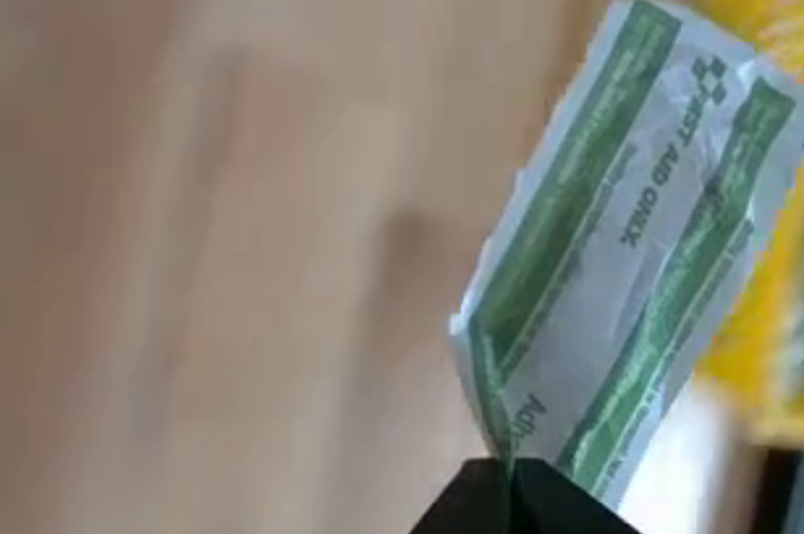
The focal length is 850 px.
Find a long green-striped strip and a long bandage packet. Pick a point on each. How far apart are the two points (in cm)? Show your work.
Long green-striped strip: at (566, 200), depth ~ 11.0 cm
Long bandage packet: at (624, 244), depth ~ 11.0 cm
Difference across the image ~ 0.9 cm
Depth difference = 11.0 - 11.0 = 0.0 cm
Straight-line distance = sqrt(difference across the image**2 + depth difference**2) = sqrt(0.9**2 + 0.0**2) = 0.9 cm
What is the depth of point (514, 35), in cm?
21.5
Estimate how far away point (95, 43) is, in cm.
15.6
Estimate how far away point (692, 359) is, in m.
0.11
